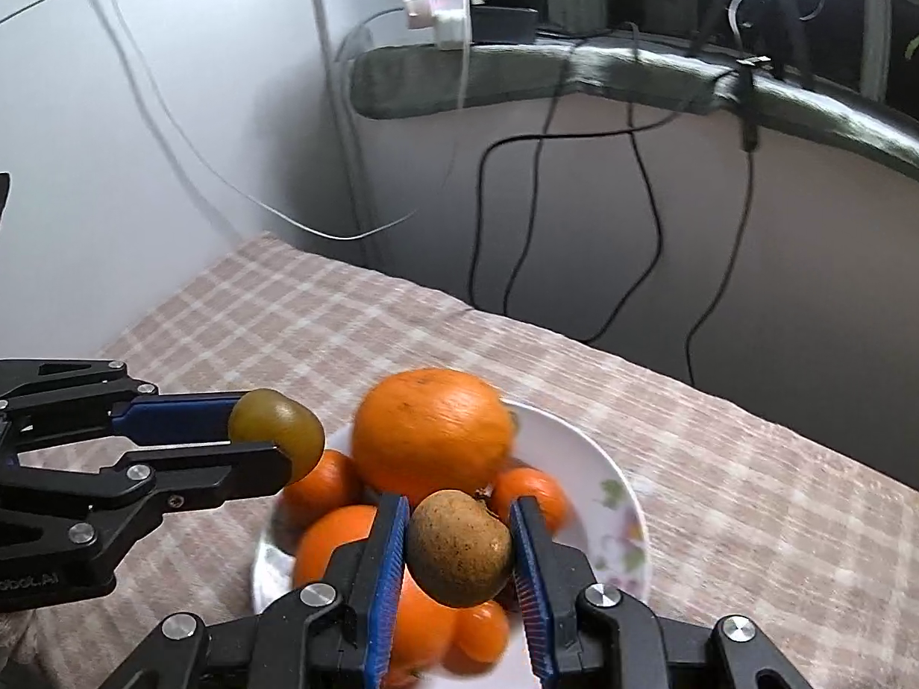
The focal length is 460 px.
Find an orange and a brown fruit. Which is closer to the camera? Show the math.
Orange: pixel (432, 430), depth ≈ 17.7 cm
Brown fruit: pixel (456, 548), depth ≈ 10.1 cm
Compare the depths: 10.1 < 17.7
Closer: brown fruit
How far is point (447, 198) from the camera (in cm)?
49.1
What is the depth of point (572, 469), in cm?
22.0
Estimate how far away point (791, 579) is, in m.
0.181
